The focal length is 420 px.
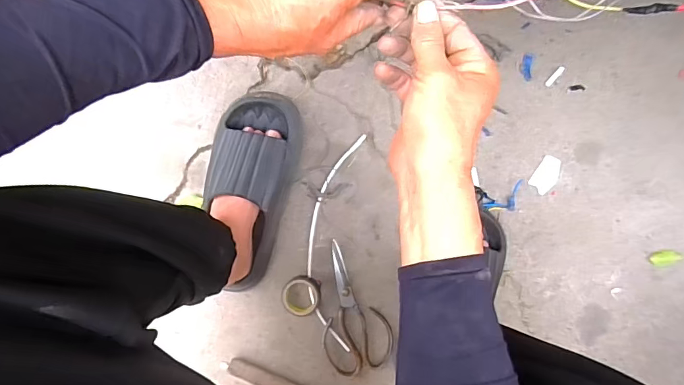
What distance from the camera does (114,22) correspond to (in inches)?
8.74

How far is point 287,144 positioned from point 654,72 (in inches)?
23.22

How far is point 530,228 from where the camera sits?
0.67 m

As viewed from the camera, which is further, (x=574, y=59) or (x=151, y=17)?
(x=574, y=59)

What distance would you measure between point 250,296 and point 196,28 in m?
0.49

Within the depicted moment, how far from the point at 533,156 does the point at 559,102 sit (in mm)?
95

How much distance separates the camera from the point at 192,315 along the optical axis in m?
0.66

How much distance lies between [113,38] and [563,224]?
668mm

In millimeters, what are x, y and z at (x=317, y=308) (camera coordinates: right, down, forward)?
(-38, 178, 648)

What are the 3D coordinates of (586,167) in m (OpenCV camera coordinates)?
(0.392, -0.041, 0.673)

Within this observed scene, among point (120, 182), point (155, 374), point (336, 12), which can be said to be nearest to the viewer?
point (336, 12)

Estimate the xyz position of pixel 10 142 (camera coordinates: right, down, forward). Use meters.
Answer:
(-0.174, -0.026, 0.220)

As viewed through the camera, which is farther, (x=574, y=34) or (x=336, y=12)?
(x=574, y=34)

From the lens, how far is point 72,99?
8.82 inches

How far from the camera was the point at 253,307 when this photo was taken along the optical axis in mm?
658

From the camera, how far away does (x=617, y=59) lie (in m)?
0.67

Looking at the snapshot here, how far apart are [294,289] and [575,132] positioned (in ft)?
1.67

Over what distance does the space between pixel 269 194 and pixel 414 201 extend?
30.8cm

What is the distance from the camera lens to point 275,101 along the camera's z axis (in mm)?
583

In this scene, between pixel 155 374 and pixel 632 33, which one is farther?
pixel 632 33

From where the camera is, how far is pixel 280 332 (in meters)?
0.66

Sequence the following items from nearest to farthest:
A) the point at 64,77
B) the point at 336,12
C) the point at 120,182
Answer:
the point at 64,77 < the point at 336,12 < the point at 120,182

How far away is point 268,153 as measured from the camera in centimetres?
56.6
